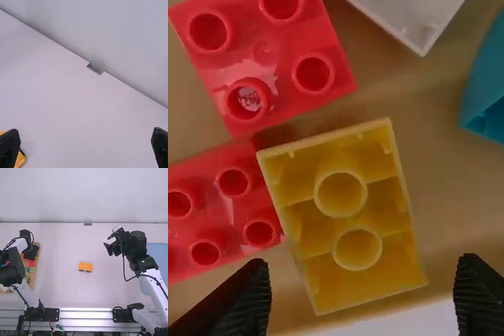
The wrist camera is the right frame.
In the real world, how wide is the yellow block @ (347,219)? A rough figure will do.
32 mm
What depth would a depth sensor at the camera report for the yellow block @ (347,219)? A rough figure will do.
97 mm
